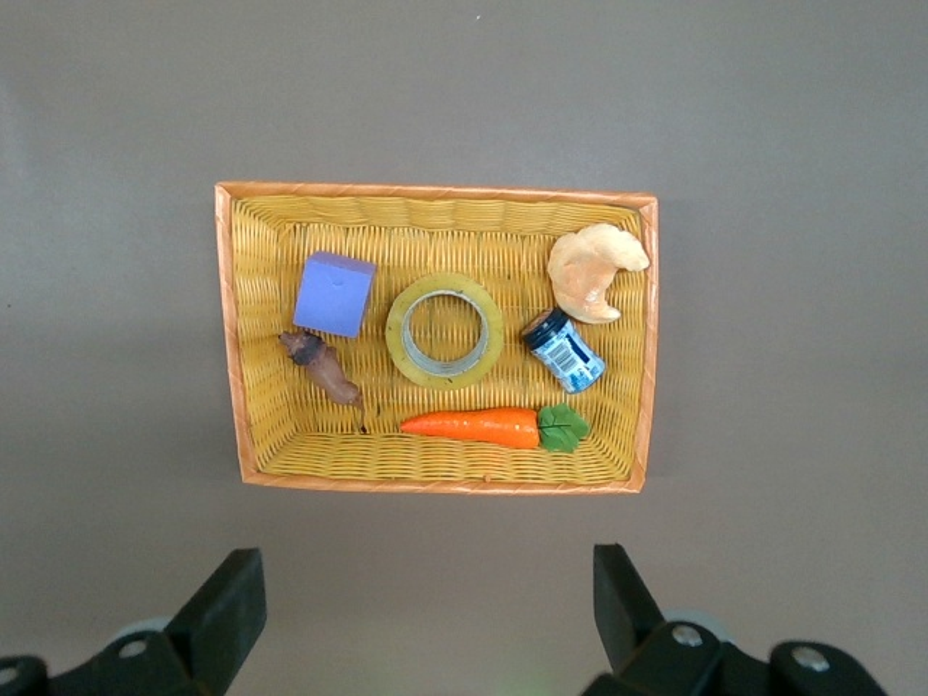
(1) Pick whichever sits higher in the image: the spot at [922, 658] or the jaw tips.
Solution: the jaw tips
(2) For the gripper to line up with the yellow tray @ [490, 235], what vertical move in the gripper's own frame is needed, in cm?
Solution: 13 up
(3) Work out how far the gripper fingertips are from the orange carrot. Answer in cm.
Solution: 41
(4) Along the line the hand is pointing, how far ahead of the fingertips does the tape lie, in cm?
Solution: 38
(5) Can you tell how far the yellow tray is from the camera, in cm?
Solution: 56
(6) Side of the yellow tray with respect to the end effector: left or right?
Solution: right
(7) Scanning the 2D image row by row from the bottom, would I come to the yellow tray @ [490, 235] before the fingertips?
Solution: no
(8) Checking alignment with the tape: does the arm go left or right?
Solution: left
